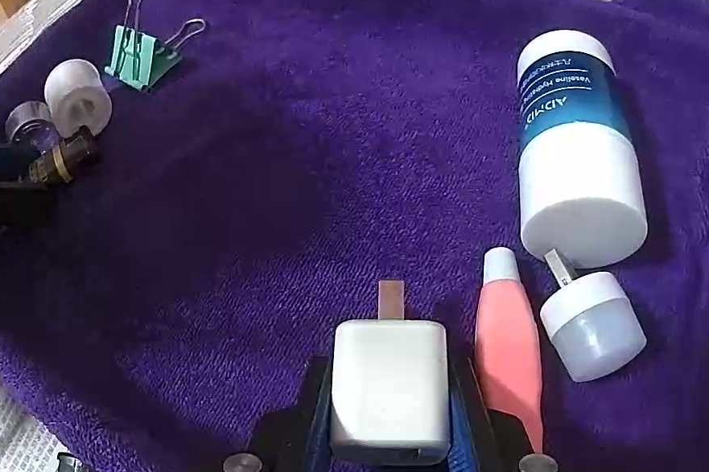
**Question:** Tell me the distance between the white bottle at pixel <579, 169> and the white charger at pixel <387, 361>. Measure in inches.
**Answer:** Approximately 2.7 in

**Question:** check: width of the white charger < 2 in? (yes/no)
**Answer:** Yes

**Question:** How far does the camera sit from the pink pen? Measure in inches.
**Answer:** Approximately 4.7 in

